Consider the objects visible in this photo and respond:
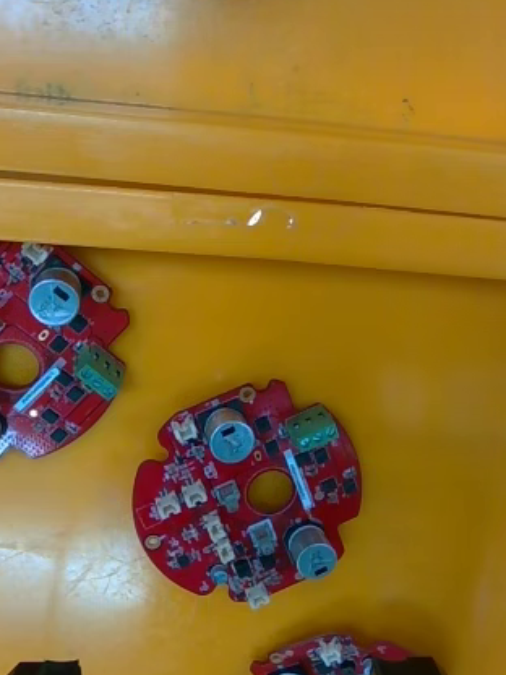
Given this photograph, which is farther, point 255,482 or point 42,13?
point 255,482

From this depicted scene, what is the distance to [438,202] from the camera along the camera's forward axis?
16.4cm

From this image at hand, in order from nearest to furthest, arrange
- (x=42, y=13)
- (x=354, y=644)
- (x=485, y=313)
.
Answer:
1. (x=42, y=13)
2. (x=485, y=313)
3. (x=354, y=644)

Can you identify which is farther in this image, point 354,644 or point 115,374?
point 354,644

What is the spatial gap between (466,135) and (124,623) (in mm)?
240

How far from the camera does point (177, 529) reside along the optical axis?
244mm

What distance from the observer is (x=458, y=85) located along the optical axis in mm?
218

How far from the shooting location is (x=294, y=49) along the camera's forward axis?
0.693 feet

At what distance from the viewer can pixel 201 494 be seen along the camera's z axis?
0.772 ft

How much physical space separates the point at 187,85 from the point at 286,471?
0.14 meters

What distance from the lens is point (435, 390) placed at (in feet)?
0.82

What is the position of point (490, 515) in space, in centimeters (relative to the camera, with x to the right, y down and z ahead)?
(10.1, 7.6, 26.9)

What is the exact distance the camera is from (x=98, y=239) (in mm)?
161

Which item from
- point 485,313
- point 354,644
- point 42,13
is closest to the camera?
point 42,13

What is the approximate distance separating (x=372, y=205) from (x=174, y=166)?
5.0 centimetres

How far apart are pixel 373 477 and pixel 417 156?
0.14 metres

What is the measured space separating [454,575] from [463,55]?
0.681 ft

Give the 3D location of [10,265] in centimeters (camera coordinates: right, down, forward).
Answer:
(-8.2, -2.4, 21.4)

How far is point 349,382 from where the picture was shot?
0.806 ft

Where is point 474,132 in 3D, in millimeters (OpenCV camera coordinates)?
(75, -69, 222)

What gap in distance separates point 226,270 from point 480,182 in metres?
0.10

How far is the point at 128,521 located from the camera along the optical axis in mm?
258
